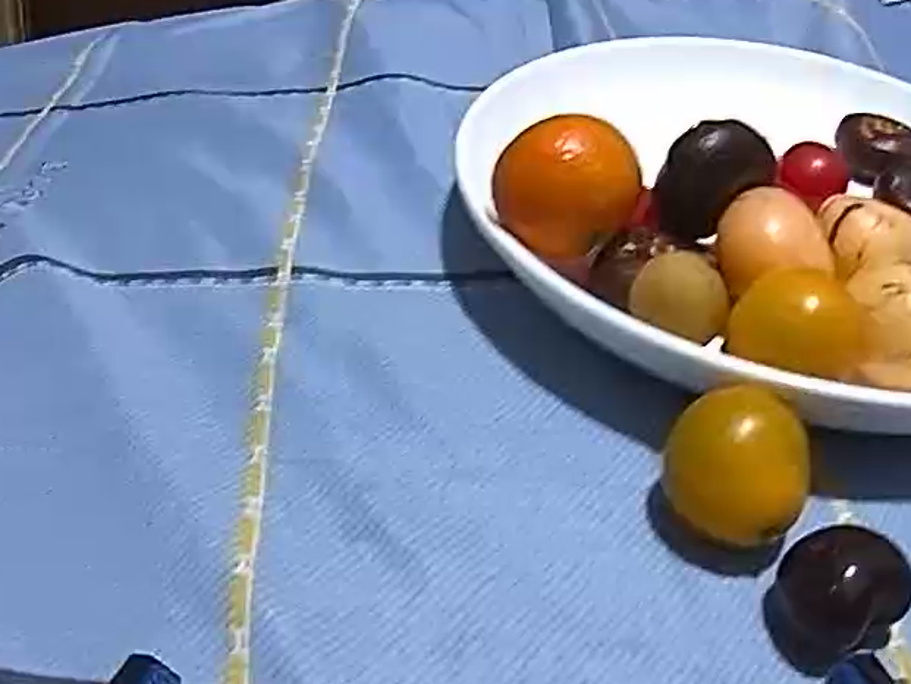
Q1. The dark brown fruit at (721, 154) — depth? Reply in plain English.
A1. The distance from the camera to the dark brown fruit at (721, 154) is 258 mm.

Q2. For my lab report, what is the width of the orange fruit at (566, 181)? Reply in plain English.
A2. The span of the orange fruit at (566, 181) from edge to edge is 44 mm.

Q3. In this picture, how far from the camera is the orange fruit at (566, 181)? Reply in plain English.
A3. Judging by eye, the orange fruit at (566, 181) is 250 mm from the camera.

Q4. Need depth of the white bowl at (656, 88) from the camera. Reply in plain English.
A4. The white bowl at (656, 88) sits 380 mm from the camera.

